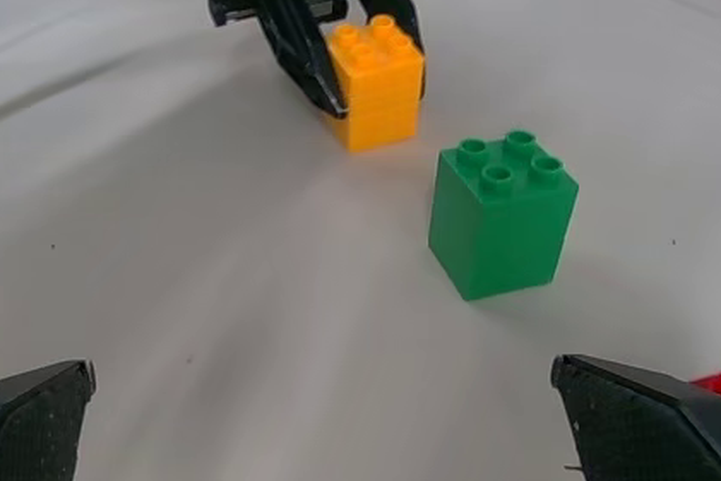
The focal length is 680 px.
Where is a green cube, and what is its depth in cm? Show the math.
Pixel: (504, 197)
Edge pixels: (493, 293), (513, 132)
Apparent size = √((513 - 493)² + (293 - 132)²) = 162 px
Real size ≈ 5.0 cm
Depth = focal length · real size / apparent size = 680 · 5.0 / 162 = 21.0 cm
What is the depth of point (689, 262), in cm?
21.8
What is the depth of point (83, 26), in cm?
38.5
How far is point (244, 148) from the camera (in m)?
0.287
